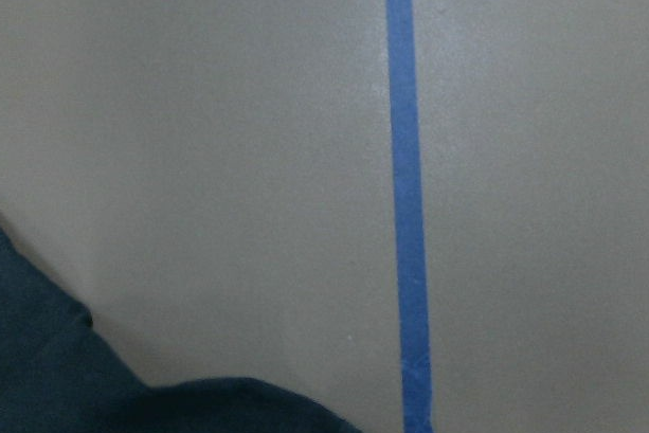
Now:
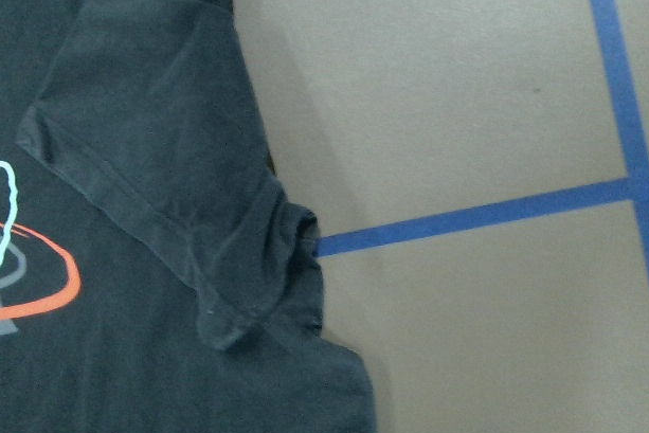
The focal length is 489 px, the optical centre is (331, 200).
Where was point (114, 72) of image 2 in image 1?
out of view
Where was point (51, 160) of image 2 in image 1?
out of view
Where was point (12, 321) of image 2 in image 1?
out of view
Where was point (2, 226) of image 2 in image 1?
out of view
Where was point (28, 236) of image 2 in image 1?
out of view
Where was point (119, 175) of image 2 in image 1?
out of view
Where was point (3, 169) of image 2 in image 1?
out of view
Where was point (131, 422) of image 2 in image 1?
out of view
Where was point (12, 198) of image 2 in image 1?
out of view
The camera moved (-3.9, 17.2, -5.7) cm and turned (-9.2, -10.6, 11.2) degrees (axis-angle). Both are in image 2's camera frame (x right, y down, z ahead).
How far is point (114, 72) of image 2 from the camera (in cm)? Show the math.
In image 1: out of view, so can't triangulate
Depth by eye ~ 26.5 cm
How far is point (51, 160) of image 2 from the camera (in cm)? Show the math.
In image 1: out of view, so can't triangulate
Depth by eye ~ 28.6 cm
